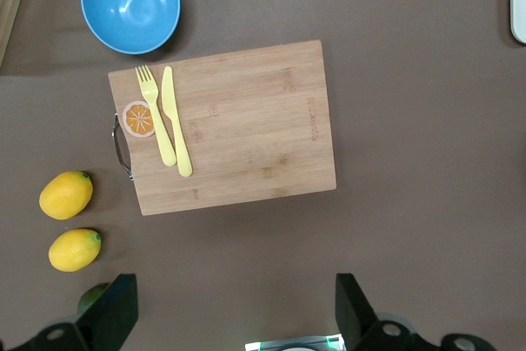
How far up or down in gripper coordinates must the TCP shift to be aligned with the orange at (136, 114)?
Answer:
Up: 9.1 cm.
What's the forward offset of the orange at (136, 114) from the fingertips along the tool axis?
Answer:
Roughly 36.8 cm.
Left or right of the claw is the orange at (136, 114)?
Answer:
Left.
